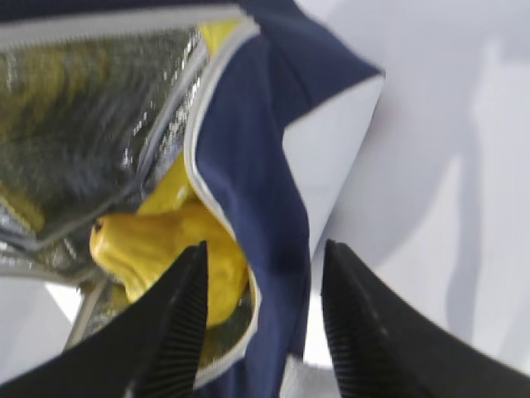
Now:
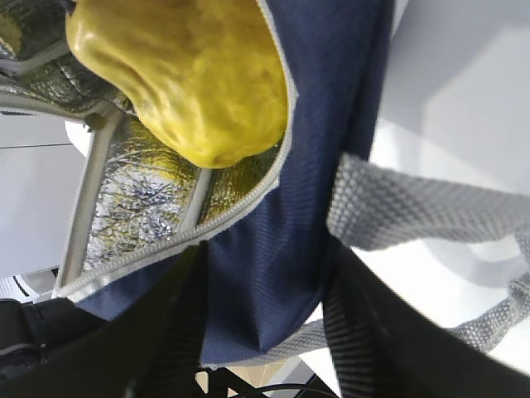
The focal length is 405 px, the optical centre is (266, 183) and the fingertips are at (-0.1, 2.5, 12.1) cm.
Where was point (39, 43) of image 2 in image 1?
[54, 224]
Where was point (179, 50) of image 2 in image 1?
[165, 256]
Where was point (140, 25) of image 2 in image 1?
[142, 240]
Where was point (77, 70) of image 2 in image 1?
[76, 242]
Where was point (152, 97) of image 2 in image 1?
[141, 283]
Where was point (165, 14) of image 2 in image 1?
[160, 233]
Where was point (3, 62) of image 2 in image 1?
[25, 241]
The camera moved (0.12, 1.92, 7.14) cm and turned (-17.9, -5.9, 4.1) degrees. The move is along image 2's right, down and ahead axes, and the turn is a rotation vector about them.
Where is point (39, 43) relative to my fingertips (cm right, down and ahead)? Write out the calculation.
Match in image 1: (54, 224)
Lens distortion: small
Corrected for the turn = (54, 224) rotated by (17.9, 5.9, -4.1) degrees = (102, 110)
Shift in y = 110 - 43 = 67 px
Pixels from centre = 110 - 183 = -73 px
Depth = (focal length × move down - pixels from centre × move ahead) / shift = (405 × 1.92 - (-73) × 7.14) / 67 = (777.6 - (-521.22)) / 67 = 1298.82 / 67 = 19.4 cm
Right of the camera = (x - centre x) × depth / focal length = (39 - 266) × 19.4 / 405 = -10.9 cm
Down from the camera = (y - centre y) × depth / focal length = (43 - 183) × 19.4 / 405 = -6.7 cm
From the fingertips = (right, down, depth) - fingertips = (-10.9, -6.7, 19.4) - (-0.1, 2.5, 12.1) = (-10.8, -9.2, 7.3) cm
Between the fingers? no
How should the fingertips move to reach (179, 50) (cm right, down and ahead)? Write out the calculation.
Match in image 1: (165, 256)
Lens distortion: small
Corrected for the turn = (165, 256) rotated by (17.9, 5.9, -4.1) degrees = (210, 134)
Shift in y = 134 - 50 = 84 px
Pixels from centre = 134 - 183 = -49 px
Depth = (focal length × move down - pixels from centre × move ahead) / shift = (405 × 1.92 - (-49) × 7.14) / 84 = (777.6 - (-349.86)) / 84 = 1127.46 / 84 = 13.4 cm
Right of the camera = (x - centre x) × depth / focal length = (179 - 266) × 13.4 / 405 = -2.9 cm
Down from the camera = (y - centre y) × depth / focal length = (50 - 183) × 13.4 / 405 = -4.4 cm
From the fingertips = (right, down, depth) - fingertips = (-2.9, -4.4, 13.4) - (-0.1, 2.5, 12.1) = (-2.8, -6.9, 1.3) cm
Between the fingers? no
